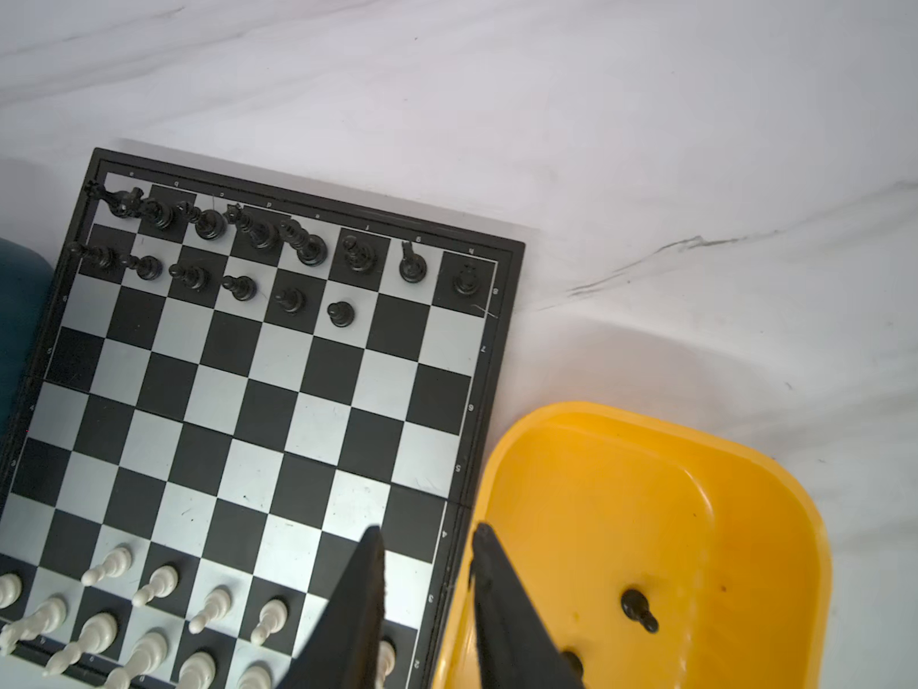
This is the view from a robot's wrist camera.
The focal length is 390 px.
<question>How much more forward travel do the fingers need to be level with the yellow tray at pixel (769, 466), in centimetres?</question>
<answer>7.2 cm more.</answer>
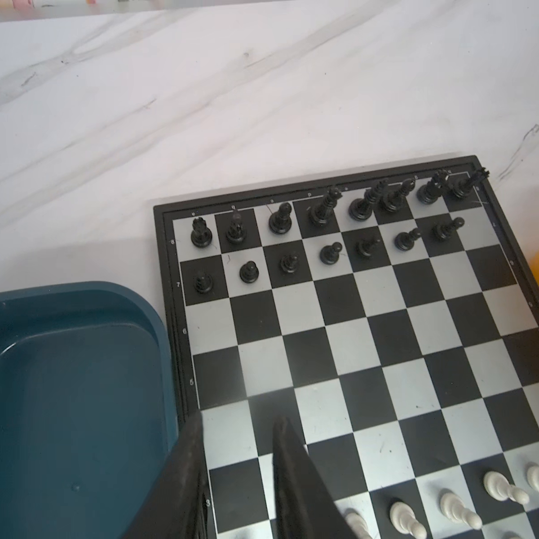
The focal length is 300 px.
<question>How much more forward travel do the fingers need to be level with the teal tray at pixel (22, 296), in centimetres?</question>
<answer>10.1 cm more.</answer>
